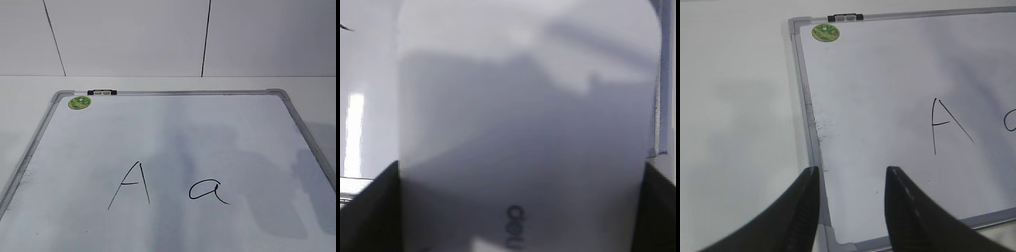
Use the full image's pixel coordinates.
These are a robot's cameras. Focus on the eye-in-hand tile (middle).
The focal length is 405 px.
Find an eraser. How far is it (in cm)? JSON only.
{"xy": [525, 121], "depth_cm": 9.9}
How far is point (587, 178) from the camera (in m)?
0.102
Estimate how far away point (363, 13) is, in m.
0.295
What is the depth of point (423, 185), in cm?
10.5
